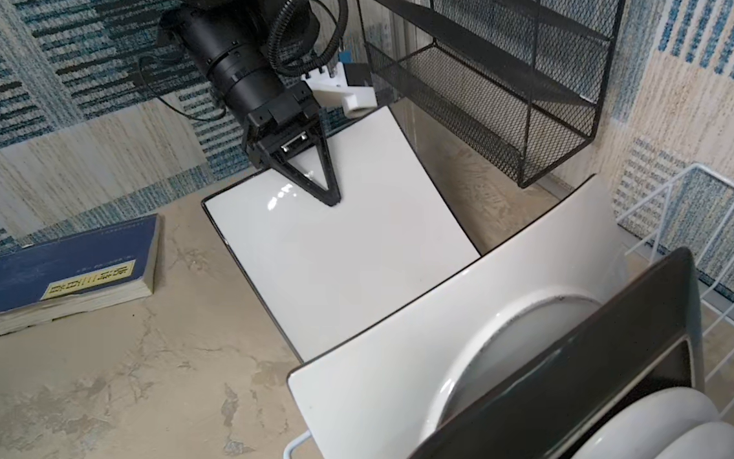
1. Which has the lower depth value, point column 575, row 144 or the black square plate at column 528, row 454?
the black square plate at column 528, row 454
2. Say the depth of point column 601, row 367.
7 inches
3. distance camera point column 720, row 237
16 inches
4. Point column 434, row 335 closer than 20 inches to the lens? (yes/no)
yes
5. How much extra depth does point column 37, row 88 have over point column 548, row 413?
16 inches
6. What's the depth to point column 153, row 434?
17 inches
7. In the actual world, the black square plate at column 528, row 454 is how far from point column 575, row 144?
16 inches
